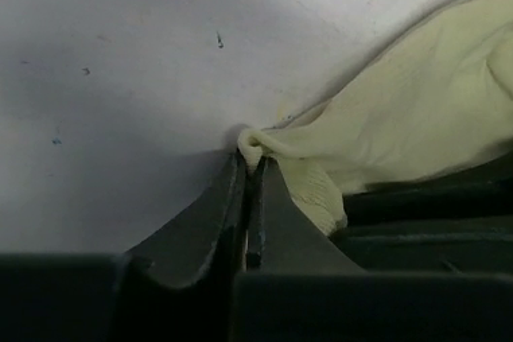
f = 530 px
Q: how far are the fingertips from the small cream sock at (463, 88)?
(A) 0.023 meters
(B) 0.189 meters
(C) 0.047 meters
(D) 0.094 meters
(D)
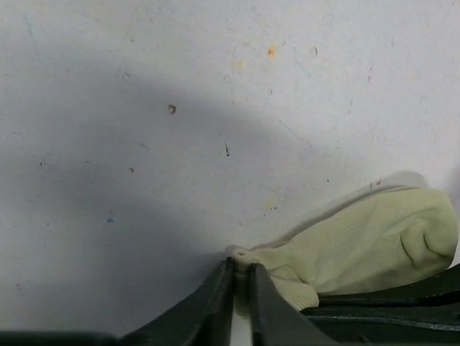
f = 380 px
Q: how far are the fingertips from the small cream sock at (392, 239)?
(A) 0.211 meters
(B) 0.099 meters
(B)
